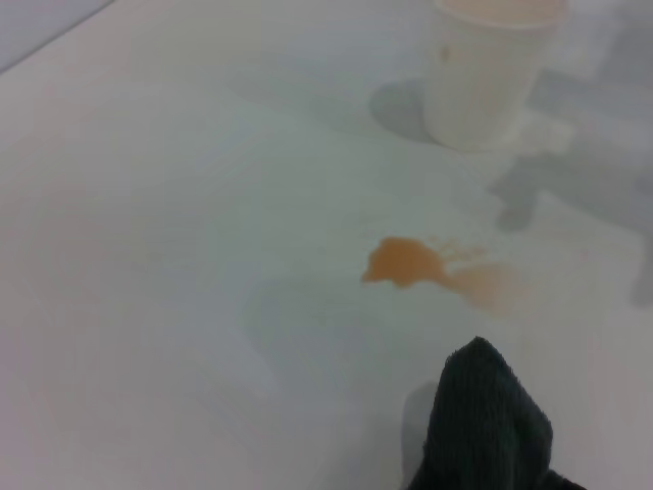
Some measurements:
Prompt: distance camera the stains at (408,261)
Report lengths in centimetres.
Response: 30.2

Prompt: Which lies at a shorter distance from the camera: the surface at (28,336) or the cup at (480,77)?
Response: surface at (28,336)

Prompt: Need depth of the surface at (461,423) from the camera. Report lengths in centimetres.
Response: 20.5

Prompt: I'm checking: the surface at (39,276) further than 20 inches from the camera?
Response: Nope.

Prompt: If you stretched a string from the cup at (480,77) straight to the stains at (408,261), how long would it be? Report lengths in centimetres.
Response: 10.7

